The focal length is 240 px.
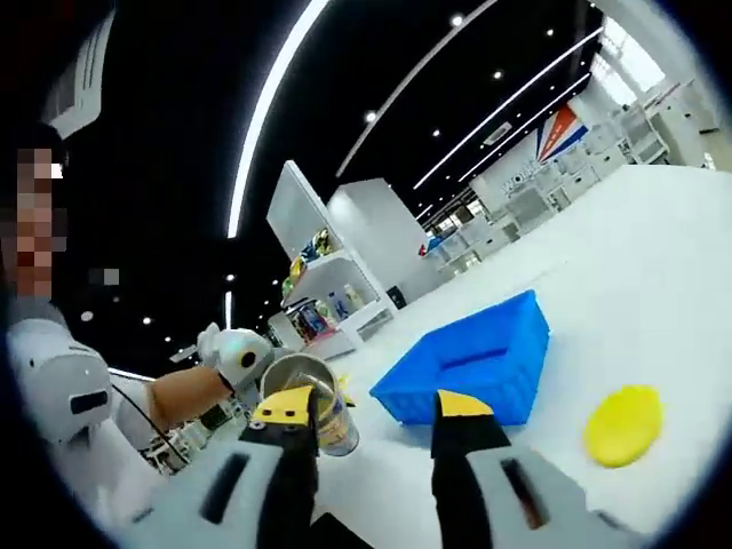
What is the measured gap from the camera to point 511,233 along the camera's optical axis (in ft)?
7.168

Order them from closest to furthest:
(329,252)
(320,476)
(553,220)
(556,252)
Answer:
(320,476), (556,252), (553,220), (329,252)

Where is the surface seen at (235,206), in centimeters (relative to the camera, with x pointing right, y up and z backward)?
(-152.3, 73.3, -217.1)

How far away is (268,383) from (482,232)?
2680 mm

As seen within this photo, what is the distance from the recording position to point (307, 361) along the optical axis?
0.189 meters

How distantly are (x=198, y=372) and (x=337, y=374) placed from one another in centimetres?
71.3

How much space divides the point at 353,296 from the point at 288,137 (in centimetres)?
208.3

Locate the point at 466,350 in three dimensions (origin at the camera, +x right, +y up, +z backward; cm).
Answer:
(14.7, -12.6, -37.3)

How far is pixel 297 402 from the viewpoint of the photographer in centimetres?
9.2

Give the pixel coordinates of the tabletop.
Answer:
(642,286)

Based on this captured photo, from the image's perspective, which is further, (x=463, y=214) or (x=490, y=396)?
(x=463, y=214)

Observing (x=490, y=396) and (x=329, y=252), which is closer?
(x=490, y=396)

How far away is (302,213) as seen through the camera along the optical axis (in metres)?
1.622

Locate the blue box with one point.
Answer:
[475, 368]

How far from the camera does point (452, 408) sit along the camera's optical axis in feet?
0.281

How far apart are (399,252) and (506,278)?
2582 mm

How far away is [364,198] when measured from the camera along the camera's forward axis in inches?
135.38

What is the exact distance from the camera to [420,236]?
143.19 inches

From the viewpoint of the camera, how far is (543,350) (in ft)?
0.770
